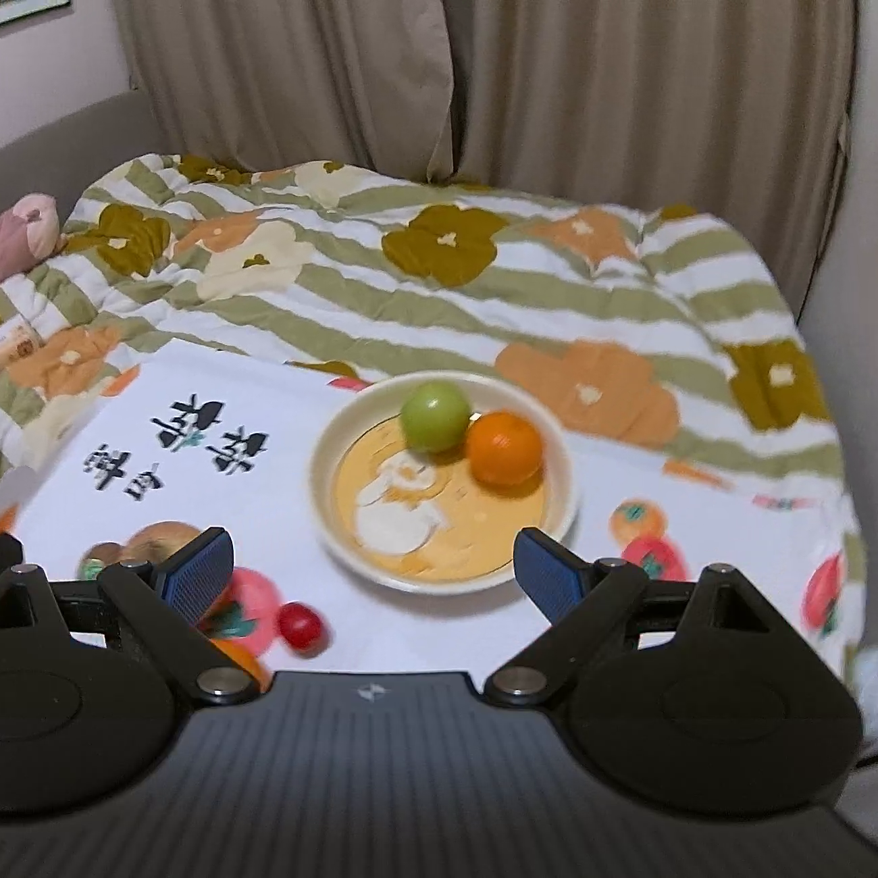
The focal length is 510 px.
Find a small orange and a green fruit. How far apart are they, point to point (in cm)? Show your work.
Small orange: at (506, 446), depth ≈ 34.9 cm
Green fruit: at (435, 416), depth ≈ 37.6 cm
Difference in the image plane ≈ 5.2 cm
Depth difference = 37.6 - 34.9 = 2.7 cm
Distance = √(difference in the image plane² + depth difference²) = √(5.2² + 2.7²) = 5.9 cm
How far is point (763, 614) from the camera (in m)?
0.06
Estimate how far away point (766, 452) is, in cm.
55.0
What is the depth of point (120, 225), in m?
1.13
